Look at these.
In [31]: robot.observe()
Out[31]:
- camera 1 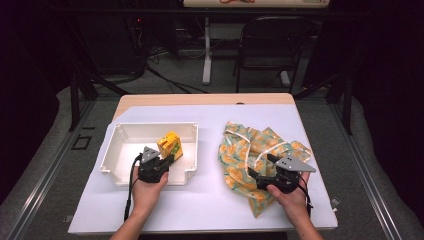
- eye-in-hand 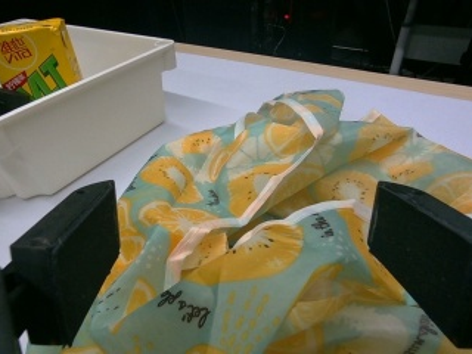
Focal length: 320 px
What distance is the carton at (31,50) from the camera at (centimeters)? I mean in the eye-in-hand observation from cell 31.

27.1

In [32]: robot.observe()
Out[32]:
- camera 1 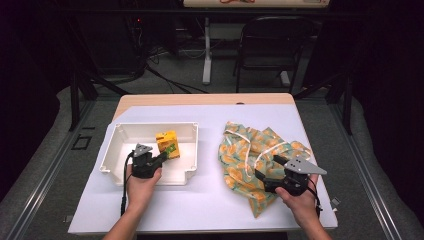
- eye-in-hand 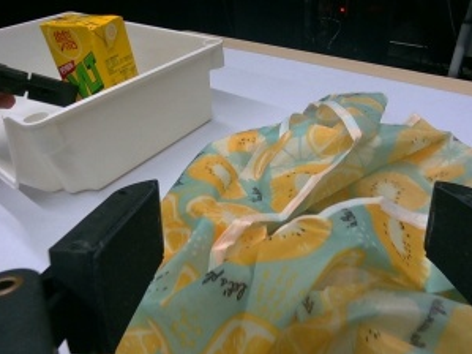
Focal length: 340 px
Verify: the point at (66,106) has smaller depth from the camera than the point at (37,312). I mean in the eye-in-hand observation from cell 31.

No

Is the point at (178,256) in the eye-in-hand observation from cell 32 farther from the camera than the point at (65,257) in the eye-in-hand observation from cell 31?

Yes

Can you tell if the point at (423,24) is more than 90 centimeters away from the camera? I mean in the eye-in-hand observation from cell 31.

Yes

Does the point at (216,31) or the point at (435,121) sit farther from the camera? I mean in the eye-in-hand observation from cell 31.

point at (216,31)

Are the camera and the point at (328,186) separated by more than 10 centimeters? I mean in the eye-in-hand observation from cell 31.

Yes

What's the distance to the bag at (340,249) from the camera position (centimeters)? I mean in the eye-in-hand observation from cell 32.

11.2

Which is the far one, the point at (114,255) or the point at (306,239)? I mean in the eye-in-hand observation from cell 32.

point at (306,239)

